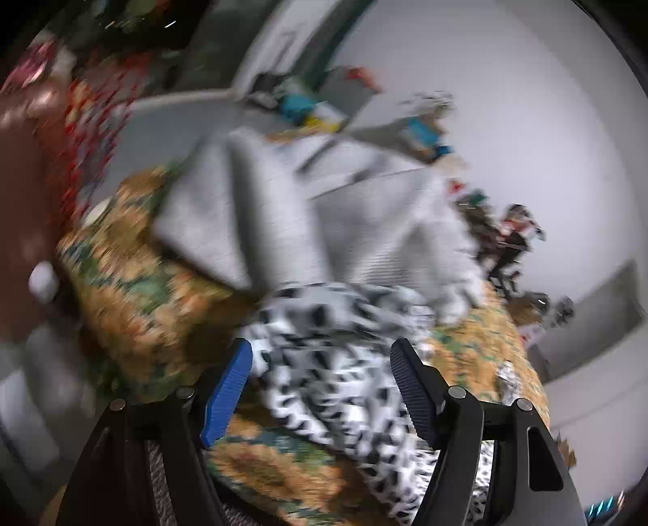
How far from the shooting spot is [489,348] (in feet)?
1.17

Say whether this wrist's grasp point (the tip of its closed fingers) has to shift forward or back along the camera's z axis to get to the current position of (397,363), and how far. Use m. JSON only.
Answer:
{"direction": "back", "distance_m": 0.025}

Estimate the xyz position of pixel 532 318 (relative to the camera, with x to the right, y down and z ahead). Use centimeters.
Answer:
(249.7, 47.2, 211.4)

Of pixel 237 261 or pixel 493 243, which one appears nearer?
pixel 237 261

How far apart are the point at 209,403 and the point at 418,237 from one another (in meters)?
0.21

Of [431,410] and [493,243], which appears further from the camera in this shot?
[493,243]

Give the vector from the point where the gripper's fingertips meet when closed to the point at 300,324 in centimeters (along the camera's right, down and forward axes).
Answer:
(-1.1, -0.7, 1.5)

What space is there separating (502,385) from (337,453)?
1.144 feet

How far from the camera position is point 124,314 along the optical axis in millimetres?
135

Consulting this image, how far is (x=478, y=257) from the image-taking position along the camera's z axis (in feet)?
6.03

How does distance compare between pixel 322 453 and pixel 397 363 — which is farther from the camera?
pixel 322 453

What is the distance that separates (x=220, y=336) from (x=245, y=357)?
0.08 metres

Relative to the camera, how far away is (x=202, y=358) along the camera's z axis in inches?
6.24

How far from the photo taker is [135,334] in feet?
0.45

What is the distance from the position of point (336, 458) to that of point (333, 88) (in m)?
2.84

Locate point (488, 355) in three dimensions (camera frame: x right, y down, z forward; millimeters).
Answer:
(291, 134, 345)

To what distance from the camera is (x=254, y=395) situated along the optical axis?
16.2 centimetres

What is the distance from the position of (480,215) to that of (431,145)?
763 millimetres

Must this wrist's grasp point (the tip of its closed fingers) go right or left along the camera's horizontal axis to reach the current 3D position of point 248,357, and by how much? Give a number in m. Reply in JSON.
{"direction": "left", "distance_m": 0.032}

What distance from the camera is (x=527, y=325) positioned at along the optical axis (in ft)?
7.06

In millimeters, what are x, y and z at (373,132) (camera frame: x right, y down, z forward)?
(547, -1518, 2227)

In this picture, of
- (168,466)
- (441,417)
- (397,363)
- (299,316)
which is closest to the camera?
(168,466)

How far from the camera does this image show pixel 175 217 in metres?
0.15

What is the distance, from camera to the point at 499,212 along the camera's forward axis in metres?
1.97

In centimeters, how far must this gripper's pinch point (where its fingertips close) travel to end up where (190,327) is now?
10.1

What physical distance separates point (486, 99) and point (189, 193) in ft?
8.64

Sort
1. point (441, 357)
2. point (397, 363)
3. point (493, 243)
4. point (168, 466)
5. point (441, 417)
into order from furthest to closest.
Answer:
point (493, 243), point (441, 357), point (397, 363), point (441, 417), point (168, 466)
